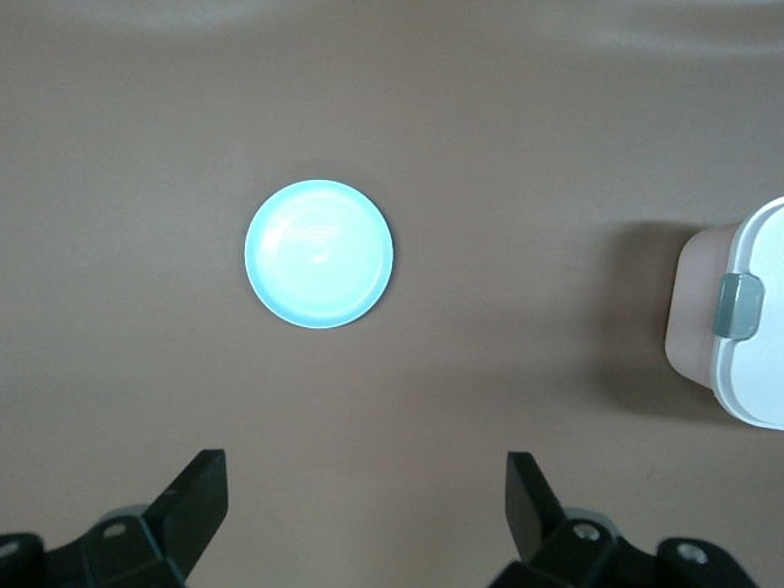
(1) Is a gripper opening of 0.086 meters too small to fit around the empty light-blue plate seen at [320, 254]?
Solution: Yes.
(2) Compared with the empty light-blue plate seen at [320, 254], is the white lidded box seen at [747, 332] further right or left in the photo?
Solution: right
